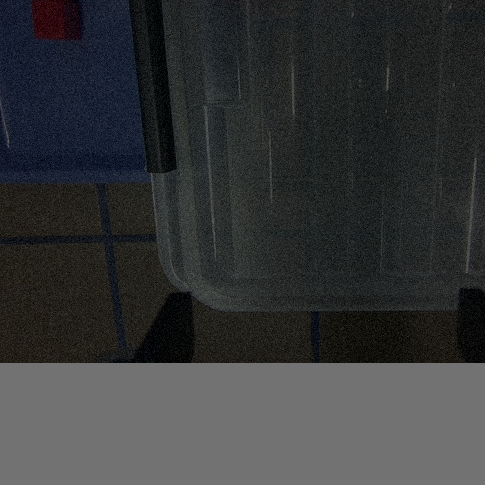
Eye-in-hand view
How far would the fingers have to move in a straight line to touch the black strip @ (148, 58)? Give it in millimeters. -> About 190 millimeters
